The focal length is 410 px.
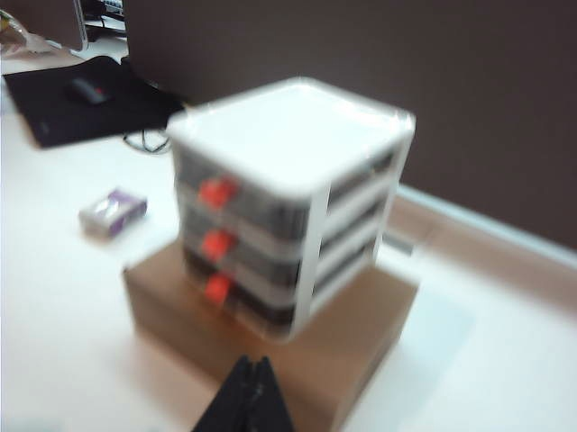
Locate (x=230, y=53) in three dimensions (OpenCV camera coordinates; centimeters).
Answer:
(-11.6, -29.5, 75.3)

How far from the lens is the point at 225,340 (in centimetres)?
33.0

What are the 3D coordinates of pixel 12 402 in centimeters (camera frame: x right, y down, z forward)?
(-24.9, 16.7, 36.1)

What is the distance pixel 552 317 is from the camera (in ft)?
1.63

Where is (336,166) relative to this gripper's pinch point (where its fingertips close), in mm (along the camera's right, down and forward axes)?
(37, -68, 169)

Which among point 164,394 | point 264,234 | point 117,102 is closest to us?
point 264,234

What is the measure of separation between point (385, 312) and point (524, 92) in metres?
0.34

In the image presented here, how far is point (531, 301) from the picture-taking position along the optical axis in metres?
0.52

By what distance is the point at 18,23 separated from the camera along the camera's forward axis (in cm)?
103.6

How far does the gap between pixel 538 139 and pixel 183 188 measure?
0.46 m

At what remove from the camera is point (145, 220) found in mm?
579

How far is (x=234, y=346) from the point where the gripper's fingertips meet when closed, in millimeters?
244

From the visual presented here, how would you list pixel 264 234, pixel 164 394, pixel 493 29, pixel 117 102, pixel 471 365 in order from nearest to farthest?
pixel 264 234
pixel 164 394
pixel 471 365
pixel 493 29
pixel 117 102

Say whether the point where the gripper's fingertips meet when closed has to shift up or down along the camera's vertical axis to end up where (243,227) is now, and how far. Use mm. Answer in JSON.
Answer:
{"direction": "up", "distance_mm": 28}

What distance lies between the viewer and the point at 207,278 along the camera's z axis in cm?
35.2

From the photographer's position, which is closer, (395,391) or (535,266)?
(395,391)

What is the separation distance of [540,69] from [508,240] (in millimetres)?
247

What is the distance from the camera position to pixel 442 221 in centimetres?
63.7

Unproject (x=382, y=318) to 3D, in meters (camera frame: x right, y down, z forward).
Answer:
(0.079, 0.092, 0.362)

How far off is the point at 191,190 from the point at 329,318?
162mm

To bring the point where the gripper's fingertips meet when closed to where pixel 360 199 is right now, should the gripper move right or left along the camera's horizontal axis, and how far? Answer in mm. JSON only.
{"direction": "right", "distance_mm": 61}

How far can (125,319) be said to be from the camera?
44.3cm

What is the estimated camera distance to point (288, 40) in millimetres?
667

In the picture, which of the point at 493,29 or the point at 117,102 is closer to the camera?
the point at 493,29

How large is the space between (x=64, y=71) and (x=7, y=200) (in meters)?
0.45

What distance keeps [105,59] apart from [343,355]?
3.108ft

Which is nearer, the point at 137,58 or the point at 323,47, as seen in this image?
the point at 323,47
